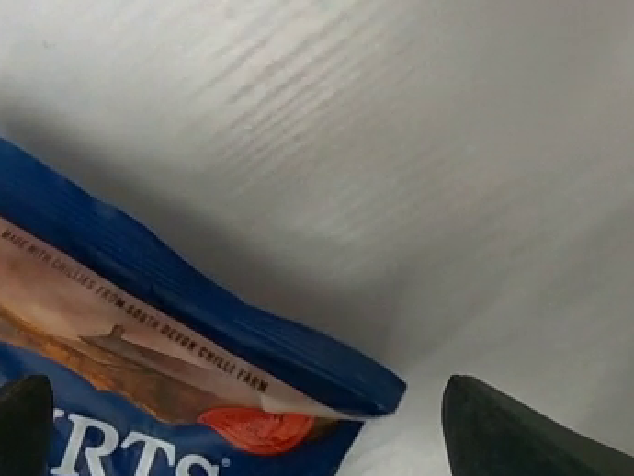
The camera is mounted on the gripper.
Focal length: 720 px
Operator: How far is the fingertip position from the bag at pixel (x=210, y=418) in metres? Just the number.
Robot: 0.032
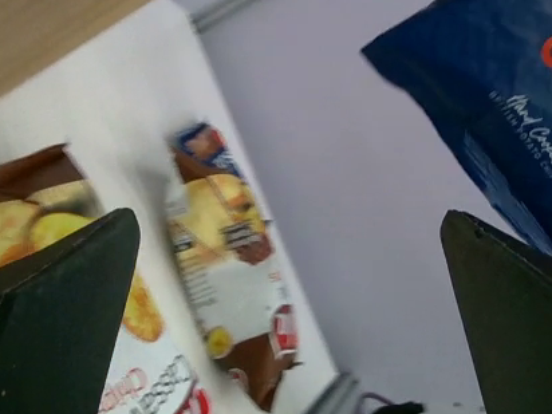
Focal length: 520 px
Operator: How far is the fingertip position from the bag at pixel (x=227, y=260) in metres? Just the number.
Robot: 0.412
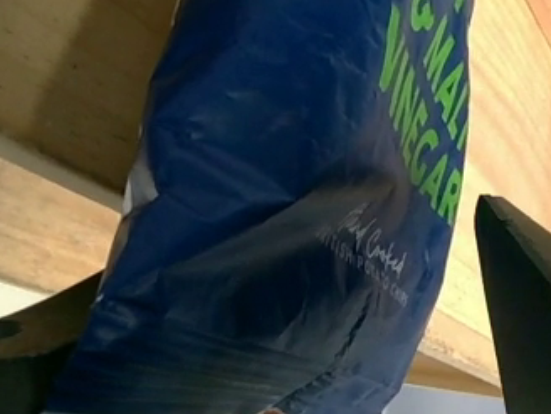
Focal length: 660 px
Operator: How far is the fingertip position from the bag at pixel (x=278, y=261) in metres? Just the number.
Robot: 0.059
